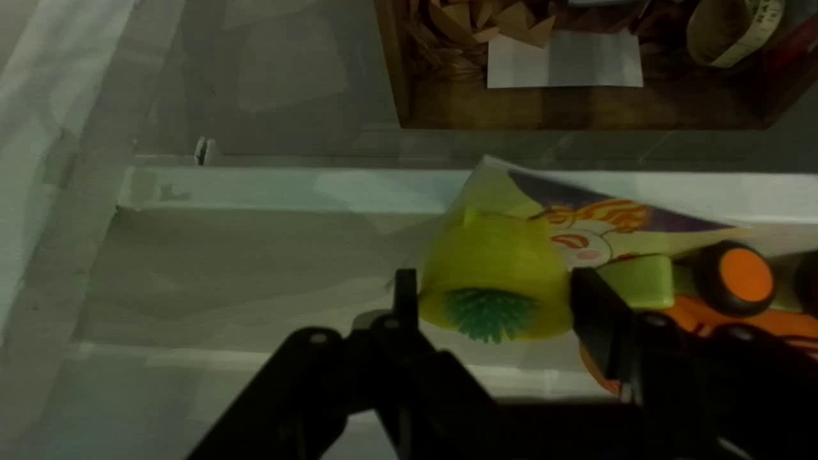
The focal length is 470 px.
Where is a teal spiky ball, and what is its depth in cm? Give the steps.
Pixel: (489, 314)
Opposite edges: (446, 314), (533, 318)
Size in the image = √((533 - 446)² + (318 - 314)²) = 87 px
True size ≈ 3.0 cm
Distance = focal length × true size / size in the image = 470 × 3.0 / 87 = 16.2 cm
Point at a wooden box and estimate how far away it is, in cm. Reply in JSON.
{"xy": [697, 103], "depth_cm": 38.0}
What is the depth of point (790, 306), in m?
0.19
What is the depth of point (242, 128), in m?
0.59
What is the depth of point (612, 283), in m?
0.19
